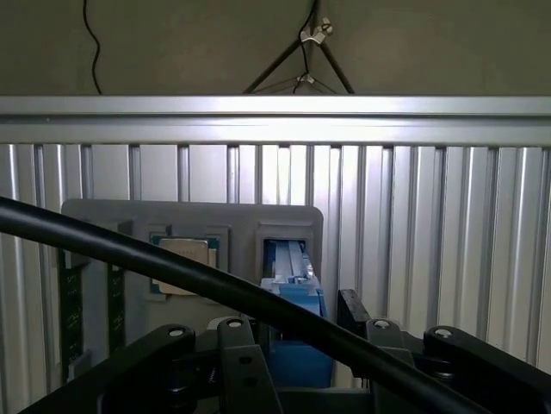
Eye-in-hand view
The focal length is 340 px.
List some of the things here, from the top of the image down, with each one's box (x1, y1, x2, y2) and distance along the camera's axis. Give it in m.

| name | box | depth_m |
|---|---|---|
| black tripod | [244, 18, 355, 94] | 0.695 |
| CPU processor chip | [153, 237, 217, 295] | 0.248 |

